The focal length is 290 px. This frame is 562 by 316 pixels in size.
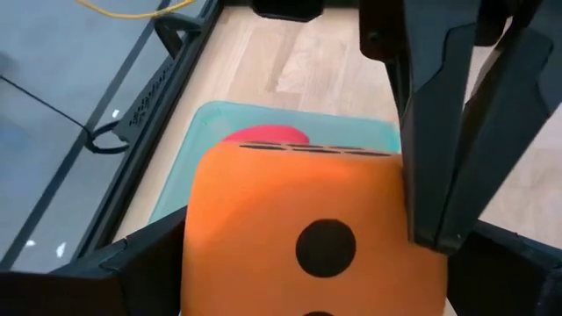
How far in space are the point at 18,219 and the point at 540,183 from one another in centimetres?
185.9

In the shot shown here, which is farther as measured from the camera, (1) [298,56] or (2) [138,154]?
(1) [298,56]

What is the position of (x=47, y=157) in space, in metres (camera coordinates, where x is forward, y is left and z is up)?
(1.489, 1.247, 0.018)

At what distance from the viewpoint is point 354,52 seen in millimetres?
370

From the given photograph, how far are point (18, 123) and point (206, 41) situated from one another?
187.4 cm

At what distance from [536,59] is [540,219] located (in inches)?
10.44

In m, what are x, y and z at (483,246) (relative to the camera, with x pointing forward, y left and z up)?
(0.074, -0.052, -0.022)

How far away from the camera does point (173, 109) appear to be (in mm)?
360

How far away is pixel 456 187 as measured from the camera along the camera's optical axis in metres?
0.07

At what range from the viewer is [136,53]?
172.1 centimetres

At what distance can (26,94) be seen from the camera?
1734 mm

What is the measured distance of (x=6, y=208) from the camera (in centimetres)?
137.2

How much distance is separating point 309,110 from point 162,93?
19.0 cm

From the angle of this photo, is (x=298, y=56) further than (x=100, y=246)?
Yes

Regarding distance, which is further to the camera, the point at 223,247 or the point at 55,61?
the point at 55,61

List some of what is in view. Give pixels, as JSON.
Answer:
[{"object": "red die", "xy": [264, 135]}]

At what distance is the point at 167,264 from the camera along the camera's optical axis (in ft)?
0.26

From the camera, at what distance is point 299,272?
73 millimetres
